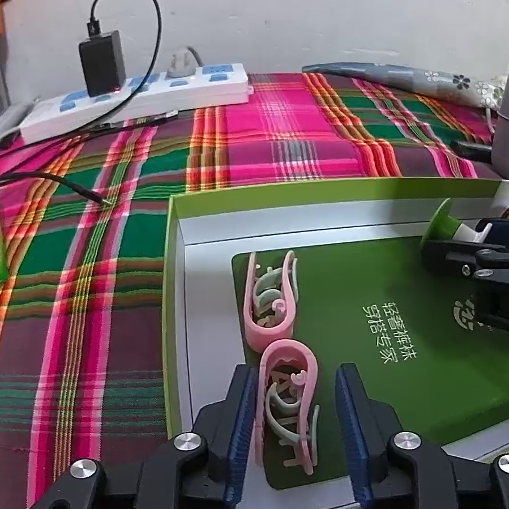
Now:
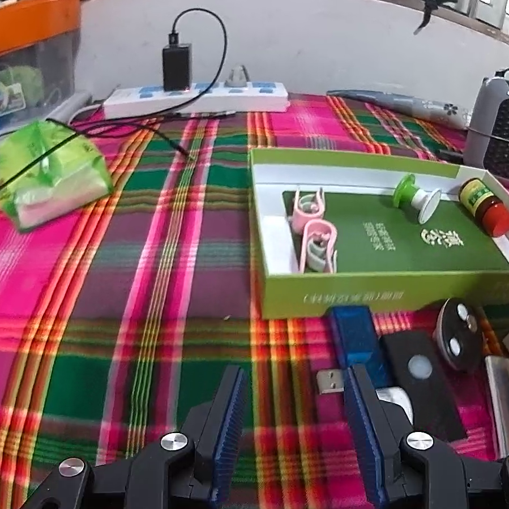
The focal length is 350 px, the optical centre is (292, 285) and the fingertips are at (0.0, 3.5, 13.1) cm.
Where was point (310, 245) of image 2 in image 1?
[272, 397]
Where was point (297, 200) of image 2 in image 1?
[251, 279]
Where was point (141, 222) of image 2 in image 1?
[35, 336]
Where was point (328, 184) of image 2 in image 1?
[306, 230]
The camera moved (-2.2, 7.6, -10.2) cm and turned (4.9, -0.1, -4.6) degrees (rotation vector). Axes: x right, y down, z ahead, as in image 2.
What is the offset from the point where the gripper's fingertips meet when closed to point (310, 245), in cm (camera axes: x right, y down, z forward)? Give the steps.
Same point in image 1: (272, 397)
Lens distortion: small
Corrected for the turn = (272, 397) rotated by (-4.9, 0.1, 4.6) degrees = (262, 429)
Parallax in y = 429 - 245 = 184 px
Pixels from centre = 429 - 285 = 144 px
Depth = (focal length * move down - pixels from centre * move ahead) / parallax = (350 * 7.6 - 144 * (-10.2)) / 184 = (2660 - (-1468.8)) / 184 = 4128.8 / 184 = 22.4 cm
Right of the camera = (x - centre x) * depth / focal length = (310 - 292) * 22.4 / 350 = 1.2 cm
Down from the camera = (y - centre y) * depth / focal length = (245 - 285) * 22.4 / 350 = -2.6 cm
From the fingertips = (right, down, depth) - fingertips = (1.2, -2.6, 22.4) - (0.0, 3.5, 13.1) = (1.2, -6.1, 9.3) cm
Between the fingers? no
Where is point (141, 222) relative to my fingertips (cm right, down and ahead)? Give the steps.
Same point in image 1: (35, 336)
Lens distortion: too large to triangulate
Estimated depth: about 24.4 cm
Right of the camera: about -11.4 cm
Down from the camera: about -4.7 cm
From the fingertips = (right, down, depth) - fingertips = (-11.4, -4.7, 24.4) - (0.0, 3.5, 13.1) = (-11.4, -8.2, 11.3) cm
Between the fingers? no
